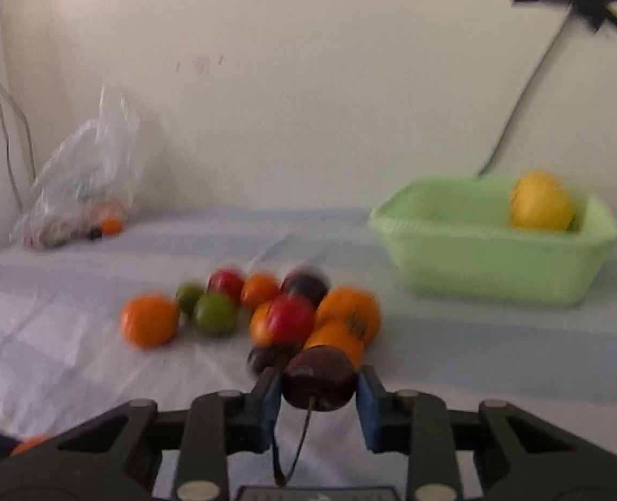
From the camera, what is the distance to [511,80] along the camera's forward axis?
14.66 inches

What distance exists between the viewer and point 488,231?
21.5 cm

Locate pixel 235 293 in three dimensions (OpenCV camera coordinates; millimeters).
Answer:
(-52, 30, 281)

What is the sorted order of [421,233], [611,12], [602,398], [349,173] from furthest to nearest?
[349,173] → [611,12] → [421,233] → [602,398]

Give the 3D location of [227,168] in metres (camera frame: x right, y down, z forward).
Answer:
(-0.117, -0.120, 0.566)

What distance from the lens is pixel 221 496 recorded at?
5.4cm

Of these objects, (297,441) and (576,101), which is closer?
(297,441)

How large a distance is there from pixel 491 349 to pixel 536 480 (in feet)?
0.54

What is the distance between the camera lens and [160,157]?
1.978ft

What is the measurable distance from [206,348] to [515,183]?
30.3 centimetres

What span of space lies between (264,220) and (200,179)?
163 mm

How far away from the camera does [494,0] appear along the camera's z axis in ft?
1.11

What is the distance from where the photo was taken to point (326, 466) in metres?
0.15

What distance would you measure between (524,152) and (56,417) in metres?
0.50

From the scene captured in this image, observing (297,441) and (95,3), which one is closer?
(297,441)

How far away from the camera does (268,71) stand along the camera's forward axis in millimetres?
480

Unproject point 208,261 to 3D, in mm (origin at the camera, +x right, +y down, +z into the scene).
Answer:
(-98, 10, 386)

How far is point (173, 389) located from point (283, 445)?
8.2cm

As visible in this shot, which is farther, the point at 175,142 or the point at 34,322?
the point at 175,142

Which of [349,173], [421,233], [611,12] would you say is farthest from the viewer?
[349,173]

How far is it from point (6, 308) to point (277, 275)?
1.070 ft

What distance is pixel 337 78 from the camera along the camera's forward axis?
45.3 cm

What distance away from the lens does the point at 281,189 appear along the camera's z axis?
0.55m
